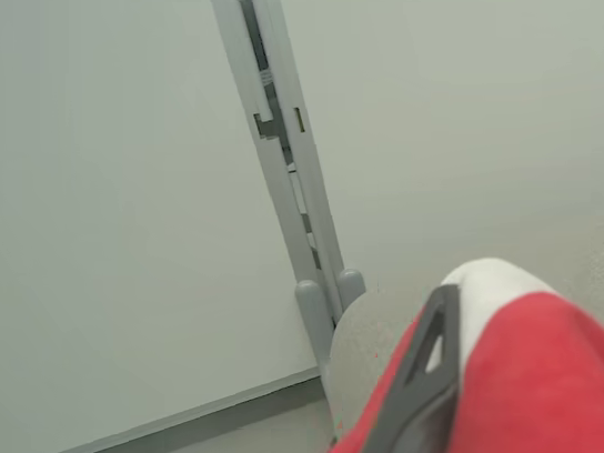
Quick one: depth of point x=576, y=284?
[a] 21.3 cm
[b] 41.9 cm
[b]
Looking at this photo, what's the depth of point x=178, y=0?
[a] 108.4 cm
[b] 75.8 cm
[b]
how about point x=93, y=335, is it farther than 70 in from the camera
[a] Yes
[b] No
[b]
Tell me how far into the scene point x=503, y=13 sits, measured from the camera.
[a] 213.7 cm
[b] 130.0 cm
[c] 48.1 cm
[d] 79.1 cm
[d]
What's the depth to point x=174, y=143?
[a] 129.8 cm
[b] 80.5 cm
[b]
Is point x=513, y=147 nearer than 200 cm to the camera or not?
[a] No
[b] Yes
[b]
